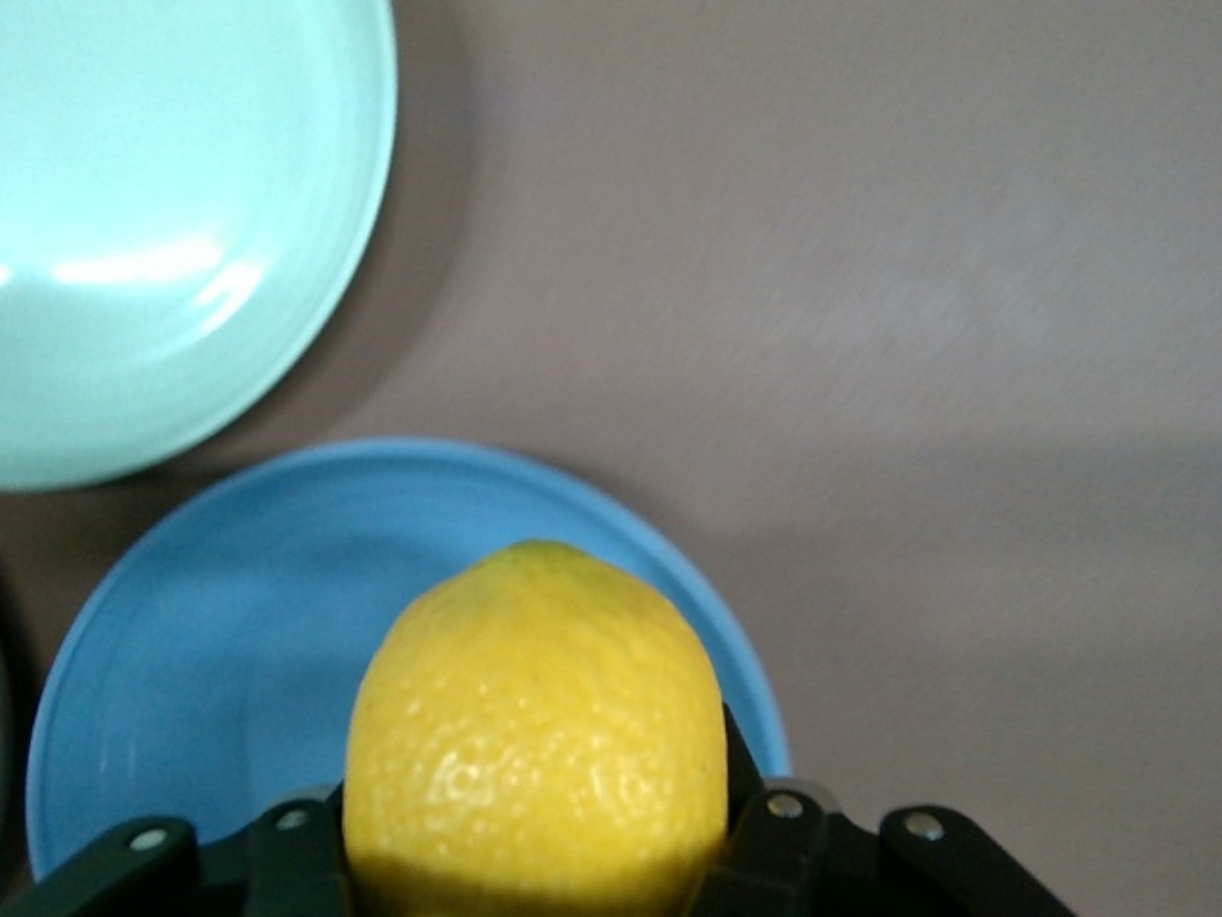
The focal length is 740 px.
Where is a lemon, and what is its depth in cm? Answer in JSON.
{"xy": [537, 736], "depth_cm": 9.6}
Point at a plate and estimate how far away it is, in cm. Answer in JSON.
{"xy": [197, 148], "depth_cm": 19.3}
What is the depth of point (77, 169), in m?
0.19
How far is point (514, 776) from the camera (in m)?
0.09
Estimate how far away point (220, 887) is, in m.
0.10
